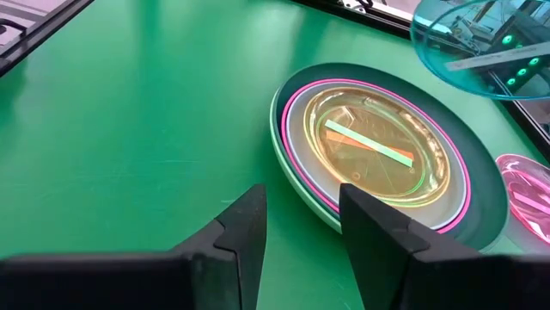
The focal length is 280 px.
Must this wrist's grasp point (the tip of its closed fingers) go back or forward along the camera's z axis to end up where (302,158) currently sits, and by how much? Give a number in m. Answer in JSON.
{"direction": "forward", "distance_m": 0.136}

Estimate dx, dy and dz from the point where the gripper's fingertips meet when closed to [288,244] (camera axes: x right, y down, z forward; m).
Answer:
(0.001, 0.054, 0.117)

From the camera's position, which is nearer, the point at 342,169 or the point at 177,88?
the point at 342,169

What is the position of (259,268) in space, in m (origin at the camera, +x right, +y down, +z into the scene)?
(-0.005, 0.036, 0.090)

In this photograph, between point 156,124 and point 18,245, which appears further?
point 156,124

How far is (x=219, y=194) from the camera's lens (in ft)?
0.780

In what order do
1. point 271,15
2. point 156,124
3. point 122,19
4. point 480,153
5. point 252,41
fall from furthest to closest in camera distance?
1. point 271,15
2. point 252,41
3. point 122,19
4. point 480,153
5. point 156,124

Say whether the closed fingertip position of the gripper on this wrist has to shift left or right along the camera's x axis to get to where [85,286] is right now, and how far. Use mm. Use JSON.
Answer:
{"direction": "left", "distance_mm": 35}

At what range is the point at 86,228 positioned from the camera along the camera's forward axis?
0.192 meters

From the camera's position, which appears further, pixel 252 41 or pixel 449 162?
pixel 252 41

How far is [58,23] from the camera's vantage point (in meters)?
0.319

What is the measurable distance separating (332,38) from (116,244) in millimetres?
460

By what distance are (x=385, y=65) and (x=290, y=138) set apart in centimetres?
32.9

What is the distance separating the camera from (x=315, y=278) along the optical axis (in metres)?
0.215

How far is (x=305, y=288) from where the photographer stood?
20.7 centimetres

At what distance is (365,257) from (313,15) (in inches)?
21.52

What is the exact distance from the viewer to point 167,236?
0.203 m

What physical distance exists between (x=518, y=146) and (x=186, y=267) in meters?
0.574

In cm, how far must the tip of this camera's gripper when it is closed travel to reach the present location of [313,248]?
13.6

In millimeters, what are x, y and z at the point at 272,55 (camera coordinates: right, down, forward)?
(-2, -143, 404)

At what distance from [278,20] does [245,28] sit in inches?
3.19

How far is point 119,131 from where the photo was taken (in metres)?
0.250

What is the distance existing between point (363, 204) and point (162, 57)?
32.4cm

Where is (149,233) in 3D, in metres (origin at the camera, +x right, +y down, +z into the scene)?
(-0.090, 0.057, 0.201)

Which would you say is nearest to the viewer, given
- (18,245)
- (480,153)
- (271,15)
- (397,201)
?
(18,245)

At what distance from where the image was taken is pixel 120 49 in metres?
0.322

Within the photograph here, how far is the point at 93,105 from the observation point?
26.0 cm
